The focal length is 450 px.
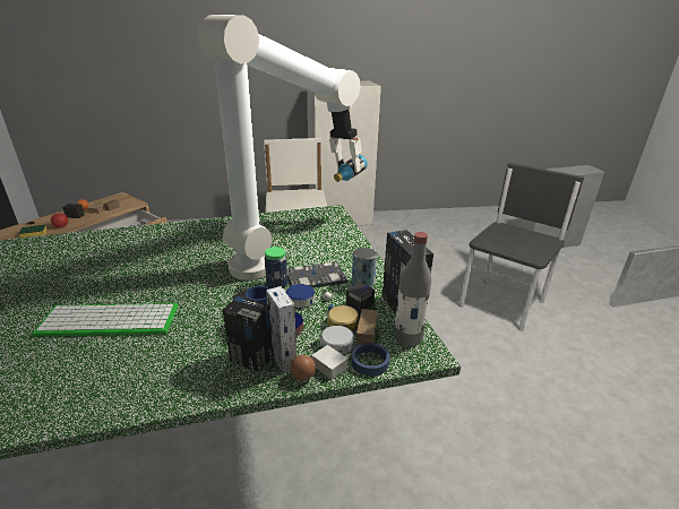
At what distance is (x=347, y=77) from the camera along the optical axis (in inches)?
57.97

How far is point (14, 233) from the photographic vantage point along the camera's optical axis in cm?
224.4

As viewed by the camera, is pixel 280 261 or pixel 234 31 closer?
pixel 234 31

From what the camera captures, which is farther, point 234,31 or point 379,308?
point 379,308

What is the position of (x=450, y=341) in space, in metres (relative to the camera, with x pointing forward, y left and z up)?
(2.656, -0.652, -0.510)

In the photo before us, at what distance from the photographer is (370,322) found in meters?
1.170

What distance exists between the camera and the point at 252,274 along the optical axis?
1417 mm

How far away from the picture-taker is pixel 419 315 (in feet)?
3.665

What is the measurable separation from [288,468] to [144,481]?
60.3 cm

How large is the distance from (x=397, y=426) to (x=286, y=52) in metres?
1.650

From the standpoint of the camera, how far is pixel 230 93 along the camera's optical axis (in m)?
1.185

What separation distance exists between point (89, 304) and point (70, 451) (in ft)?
3.495

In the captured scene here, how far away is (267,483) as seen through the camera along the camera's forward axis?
1.817 meters

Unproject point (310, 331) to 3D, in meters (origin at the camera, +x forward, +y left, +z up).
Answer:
(1.206, 0.077, -0.210)

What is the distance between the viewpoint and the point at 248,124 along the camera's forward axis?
4.089 ft

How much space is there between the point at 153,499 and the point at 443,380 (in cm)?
147.6
